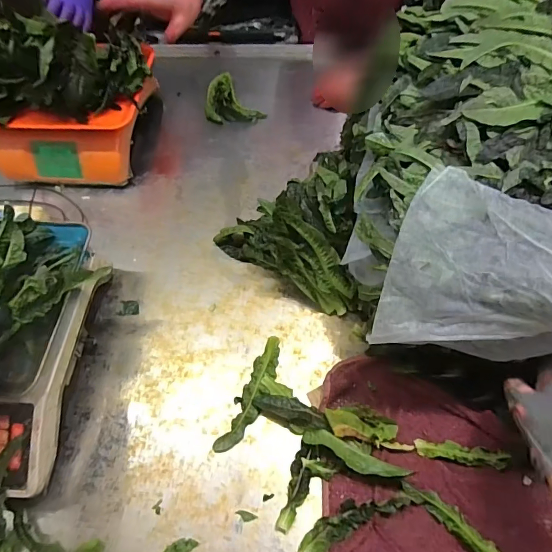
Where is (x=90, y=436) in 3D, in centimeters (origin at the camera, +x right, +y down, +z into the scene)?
(-23.6, 20.4, 51.2)

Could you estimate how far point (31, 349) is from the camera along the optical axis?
456mm

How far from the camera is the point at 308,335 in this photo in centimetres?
57.5

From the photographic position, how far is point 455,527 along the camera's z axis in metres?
0.44

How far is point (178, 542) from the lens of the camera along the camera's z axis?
44.5 centimetres

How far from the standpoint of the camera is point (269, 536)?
0.45 m

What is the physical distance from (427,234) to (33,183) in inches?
26.82

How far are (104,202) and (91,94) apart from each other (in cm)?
17.7

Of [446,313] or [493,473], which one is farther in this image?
[493,473]

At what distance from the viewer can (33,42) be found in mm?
601

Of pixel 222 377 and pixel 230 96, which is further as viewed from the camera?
pixel 230 96

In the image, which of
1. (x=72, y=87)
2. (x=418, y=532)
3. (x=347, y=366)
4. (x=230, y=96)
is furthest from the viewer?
(x=230, y=96)

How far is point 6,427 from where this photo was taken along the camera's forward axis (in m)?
0.45

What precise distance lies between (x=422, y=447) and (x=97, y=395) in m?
0.42

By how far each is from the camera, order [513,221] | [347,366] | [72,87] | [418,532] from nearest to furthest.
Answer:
[513,221], [418,532], [347,366], [72,87]

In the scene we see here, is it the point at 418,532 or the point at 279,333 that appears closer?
the point at 418,532

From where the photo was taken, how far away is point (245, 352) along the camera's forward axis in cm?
56.3

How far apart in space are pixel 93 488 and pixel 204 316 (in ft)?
0.82

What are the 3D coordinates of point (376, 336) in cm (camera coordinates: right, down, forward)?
(10.5, 6.3, 41.9)

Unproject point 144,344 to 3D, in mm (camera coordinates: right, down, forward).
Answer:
(-188, 98, 573)

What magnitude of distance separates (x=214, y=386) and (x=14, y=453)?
232 millimetres

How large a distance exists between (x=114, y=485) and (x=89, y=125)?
53.4 centimetres

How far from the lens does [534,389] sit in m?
0.42
